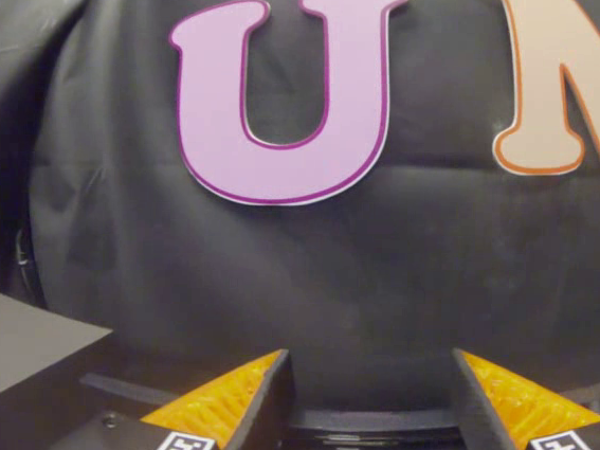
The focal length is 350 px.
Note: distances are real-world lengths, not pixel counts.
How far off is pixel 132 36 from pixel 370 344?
61.2cm

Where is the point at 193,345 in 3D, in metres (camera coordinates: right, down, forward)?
(-0.169, 0.202, 0.477)

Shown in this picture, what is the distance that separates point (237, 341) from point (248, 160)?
0.897 ft

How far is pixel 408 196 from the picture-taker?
0.341 metres

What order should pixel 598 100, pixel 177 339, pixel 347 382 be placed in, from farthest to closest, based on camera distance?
1. pixel 177 339
2. pixel 347 382
3. pixel 598 100

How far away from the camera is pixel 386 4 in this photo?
285mm

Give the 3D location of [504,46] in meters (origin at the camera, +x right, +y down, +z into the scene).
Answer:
(0.193, -0.213, 0.262)

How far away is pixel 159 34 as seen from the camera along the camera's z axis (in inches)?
15.89

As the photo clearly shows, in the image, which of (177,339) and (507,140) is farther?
(177,339)

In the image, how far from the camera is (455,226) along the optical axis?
0.331 metres

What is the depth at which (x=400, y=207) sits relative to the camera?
0.347 meters

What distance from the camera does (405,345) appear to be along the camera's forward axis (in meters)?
0.377

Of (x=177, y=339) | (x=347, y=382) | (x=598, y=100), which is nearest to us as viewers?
(x=598, y=100)

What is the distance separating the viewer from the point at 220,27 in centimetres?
36.4

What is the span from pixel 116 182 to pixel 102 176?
0.113 feet

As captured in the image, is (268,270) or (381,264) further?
(268,270)

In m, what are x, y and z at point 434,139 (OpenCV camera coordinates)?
(0.130, -0.099, 0.315)

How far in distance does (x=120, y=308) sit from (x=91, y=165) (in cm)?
25.8

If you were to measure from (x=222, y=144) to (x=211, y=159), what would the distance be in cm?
2.6

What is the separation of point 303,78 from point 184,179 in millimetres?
209

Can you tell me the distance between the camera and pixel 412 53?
0.977ft

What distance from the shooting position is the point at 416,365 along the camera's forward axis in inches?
14.85
